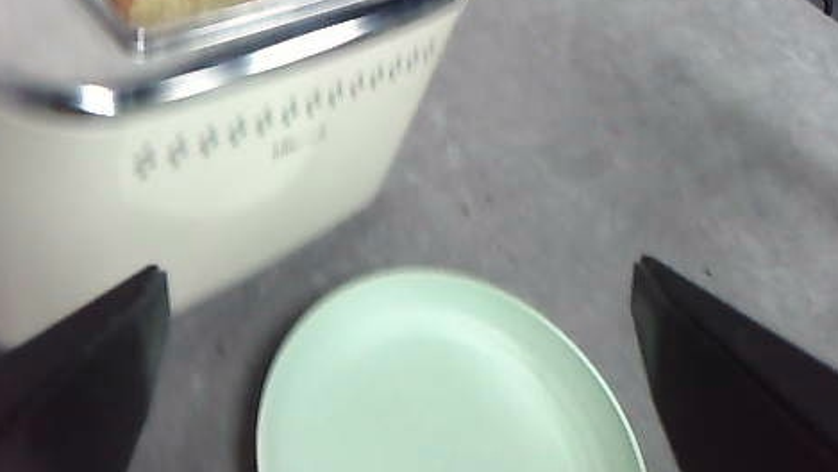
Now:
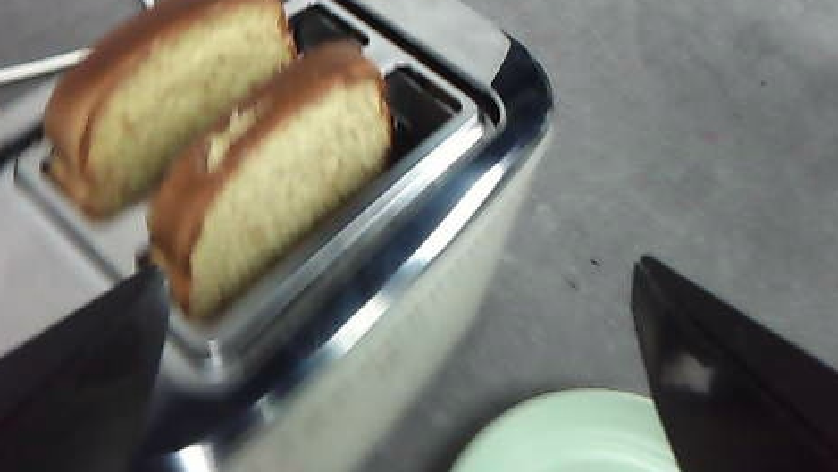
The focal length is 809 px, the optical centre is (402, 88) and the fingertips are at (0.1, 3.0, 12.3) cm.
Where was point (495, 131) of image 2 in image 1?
out of view
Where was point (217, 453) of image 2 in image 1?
[118, 100]
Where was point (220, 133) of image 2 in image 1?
out of view
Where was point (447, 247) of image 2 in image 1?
[352, 47]
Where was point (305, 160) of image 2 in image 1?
out of view
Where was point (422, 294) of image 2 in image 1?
[323, 81]
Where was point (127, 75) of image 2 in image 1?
out of view
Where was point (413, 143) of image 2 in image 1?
out of view
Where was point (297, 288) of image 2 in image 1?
[220, 22]
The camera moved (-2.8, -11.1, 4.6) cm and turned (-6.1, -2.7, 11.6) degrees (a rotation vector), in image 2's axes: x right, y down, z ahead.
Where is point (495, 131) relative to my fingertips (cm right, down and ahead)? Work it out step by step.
Same point in image 1: out of view, so can't triangulate
Estimated depth ≈ 33.2 cm
Right of the camera = (x - centre x) × depth / focal length = (495 - 402) × 33.2 / 809 = 3.8 cm
Down from the camera = (y - centre y) × depth / focal length = (131 - 88) × 33.2 / 809 = 1.8 cm
Offset = (right, down, depth) - fingertips = (3.8, 1.8, 33.2) - (0.1, 3.0, 12.3) = (3.7, -1.2, 20.9) cm
If I closed now, would that point be between the fingertips? no
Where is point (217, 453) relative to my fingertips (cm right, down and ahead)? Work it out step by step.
Same point in image 1: (118, 100)
Lens distortion: small
With the camera's turn undone = (118, 100) rotated by (6.1, 2.7, -11.6) degrees = (159, 67)
Parallax in y = 67 - 453 = -386 px
Pixels from centre = 67 - 88 = -21 px
Depth = (focal length × move down - pixels from centre × move ahead) / parallax = (809 × (-11.1) - (-21) × 4.6) / (-386) = (-8979.9 - (-96.6)) / (-386) = -8883.3 / (-386) = 23.0 cm
Right of the camera = (x - centre x) × depth / focal length = (217 - 402) × 23.0 / 809 = -5.3 cm
Down from the camera = (y - centre y) × depth / focal length = (453 - 88) × 23.0 / 809 = 10.4 cm
Offset = (right, down, depth) - fingertips = (-5.3, 10.4, 23.0) - (0.1, 3.0, 12.3) = (-5.4, 7.4, 10.7) cm
If I closed now, would that point be between the fingertips? no
